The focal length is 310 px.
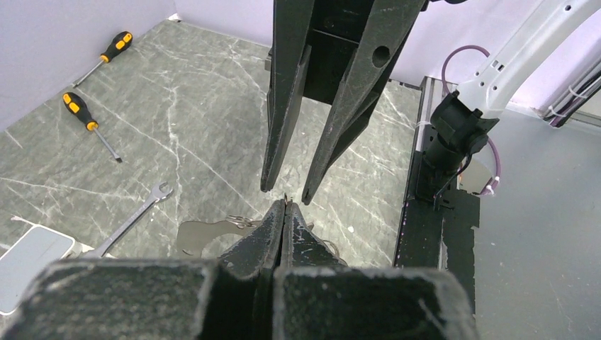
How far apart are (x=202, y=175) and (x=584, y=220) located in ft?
2.205

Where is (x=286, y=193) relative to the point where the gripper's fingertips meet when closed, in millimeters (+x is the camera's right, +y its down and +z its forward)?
(-16, 19, 365)

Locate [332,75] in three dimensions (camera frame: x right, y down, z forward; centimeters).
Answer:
(2.0, -5.9, 18.6)

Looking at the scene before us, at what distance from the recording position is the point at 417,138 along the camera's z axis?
62.2cm

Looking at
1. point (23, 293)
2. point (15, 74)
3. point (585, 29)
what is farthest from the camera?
point (585, 29)

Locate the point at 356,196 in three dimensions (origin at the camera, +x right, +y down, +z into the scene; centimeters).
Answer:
(9.8, 4.2, 52.4)

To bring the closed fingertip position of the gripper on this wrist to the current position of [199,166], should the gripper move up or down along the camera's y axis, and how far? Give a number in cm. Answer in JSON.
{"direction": "up", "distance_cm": 2.6}

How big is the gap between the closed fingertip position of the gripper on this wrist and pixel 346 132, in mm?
63

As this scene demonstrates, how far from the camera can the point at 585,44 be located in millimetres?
608

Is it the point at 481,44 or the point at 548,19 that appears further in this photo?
the point at 481,44

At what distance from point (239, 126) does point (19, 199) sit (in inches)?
14.29

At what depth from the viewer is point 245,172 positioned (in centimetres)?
53.3

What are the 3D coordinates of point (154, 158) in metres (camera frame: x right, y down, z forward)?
(-0.255, -0.024, 0.533)

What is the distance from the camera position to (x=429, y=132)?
24.97 inches

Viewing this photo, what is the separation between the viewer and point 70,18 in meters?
0.592

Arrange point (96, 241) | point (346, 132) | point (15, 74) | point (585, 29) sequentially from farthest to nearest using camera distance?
point (585, 29) > point (15, 74) > point (96, 241) > point (346, 132)

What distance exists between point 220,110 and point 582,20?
566 millimetres

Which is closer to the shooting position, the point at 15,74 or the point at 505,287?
the point at 505,287

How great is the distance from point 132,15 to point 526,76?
81.7cm

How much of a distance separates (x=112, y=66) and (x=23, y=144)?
250 millimetres

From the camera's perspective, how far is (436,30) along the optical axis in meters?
0.681

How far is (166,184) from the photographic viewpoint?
501 millimetres

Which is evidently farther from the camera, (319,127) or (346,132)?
(319,127)

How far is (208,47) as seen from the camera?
76.2 cm

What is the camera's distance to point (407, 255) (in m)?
0.464

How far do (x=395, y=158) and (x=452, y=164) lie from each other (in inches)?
4.02

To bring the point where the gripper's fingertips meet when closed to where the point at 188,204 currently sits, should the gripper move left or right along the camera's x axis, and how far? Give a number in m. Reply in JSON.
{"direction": "left", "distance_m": 0.171}
